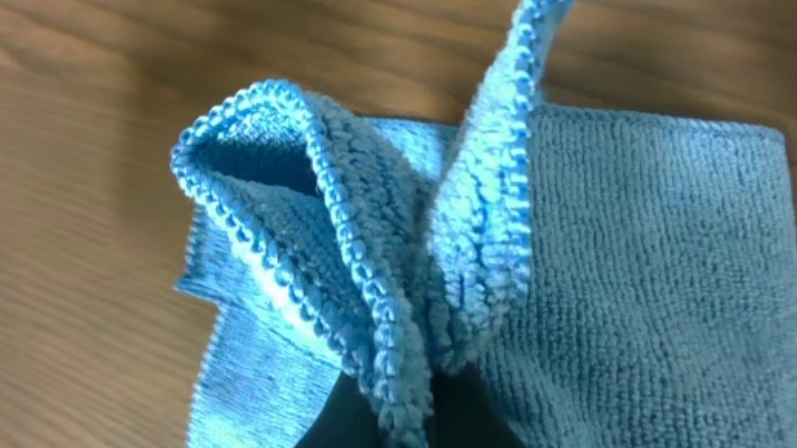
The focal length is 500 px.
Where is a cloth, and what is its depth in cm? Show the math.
Position in the image: (551, 242)
Edges: (192, 233), (789, 200)
Span in the image = sqrt((789 - 192)^2 + (233 - 200)^2) = 598 px
Actual span ≈ 18.2 cm
Depth = focal length * actual span / span in the image = 500 * 18.2 / 598 = 15.2 cm
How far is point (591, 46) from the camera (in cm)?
15.6
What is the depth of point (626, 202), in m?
0.140
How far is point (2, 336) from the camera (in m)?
0.194
